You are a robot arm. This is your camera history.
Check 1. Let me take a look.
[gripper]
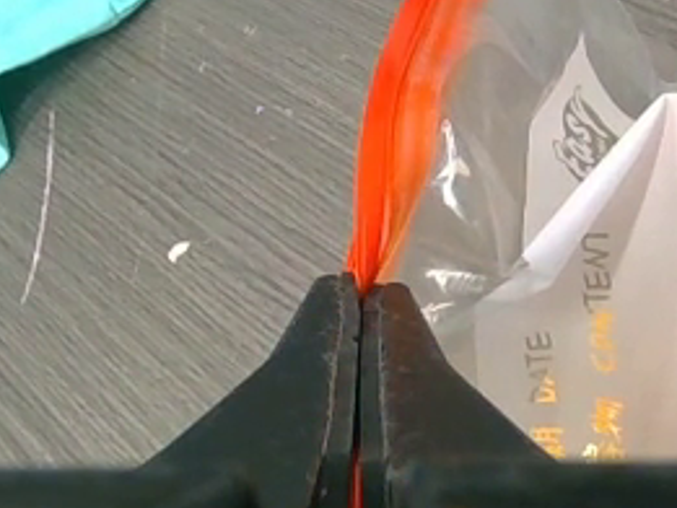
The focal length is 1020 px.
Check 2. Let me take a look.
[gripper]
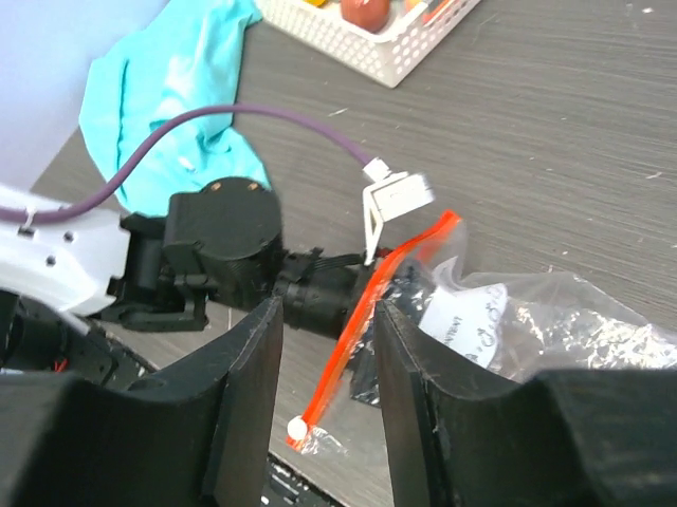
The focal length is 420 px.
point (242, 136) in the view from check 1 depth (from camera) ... 36.1 centimeters
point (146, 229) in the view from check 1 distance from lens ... 37.0 centimeters
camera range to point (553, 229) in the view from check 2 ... 39.3 centimeters
